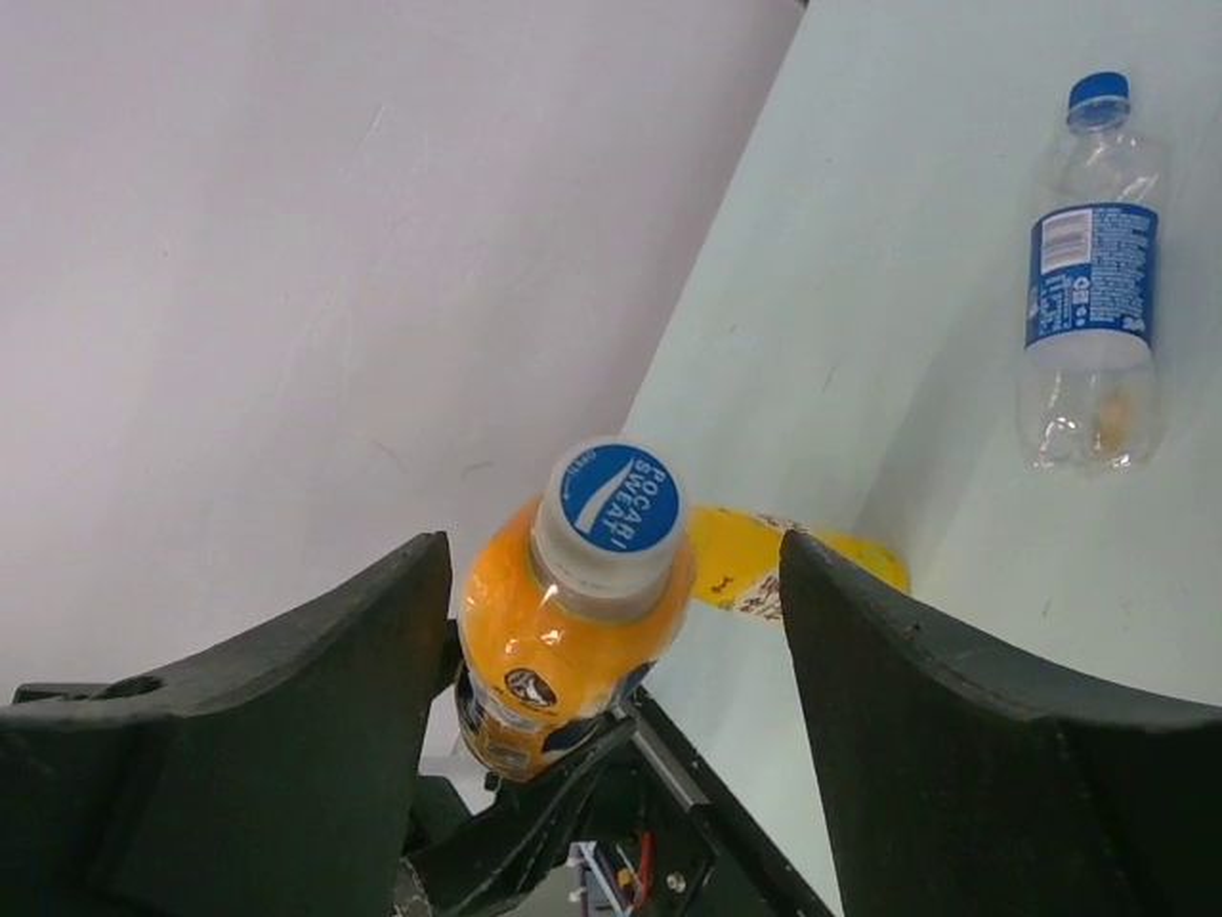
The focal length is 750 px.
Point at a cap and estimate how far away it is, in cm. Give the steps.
Location: (1096, 96)
Edge pixels: (1098, 73), (1098, 125)
Span in pixels = 125 - 73 = 52 px
Actual span ~ 2.9 cm
Distance from the camera = focal length * actual span / span in pixels = 750 * 2.9 / 52 = 41.8 cm
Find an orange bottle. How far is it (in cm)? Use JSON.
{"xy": [558, 581], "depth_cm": 14.8}
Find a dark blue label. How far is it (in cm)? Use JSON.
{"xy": [1093, 253], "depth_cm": 39.2}
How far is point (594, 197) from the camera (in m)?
0.76
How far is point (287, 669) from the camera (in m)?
0.08
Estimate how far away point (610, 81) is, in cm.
72.9
